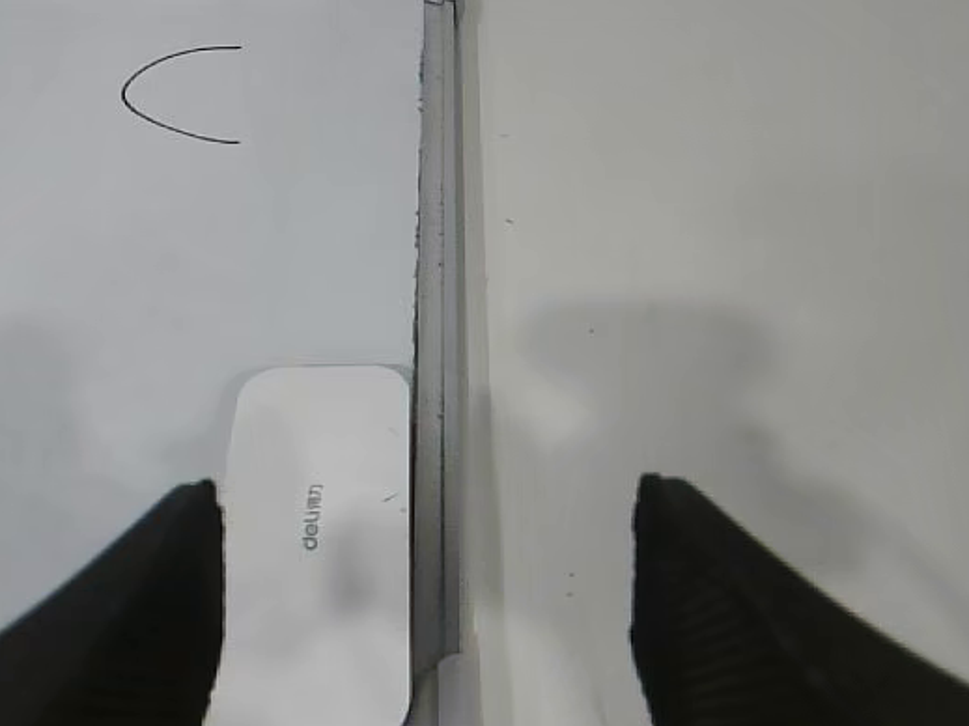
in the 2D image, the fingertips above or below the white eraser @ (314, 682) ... above
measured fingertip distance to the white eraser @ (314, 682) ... 172 millimeters
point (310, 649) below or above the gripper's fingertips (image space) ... below
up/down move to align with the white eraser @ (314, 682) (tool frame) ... down: 130 millimeters
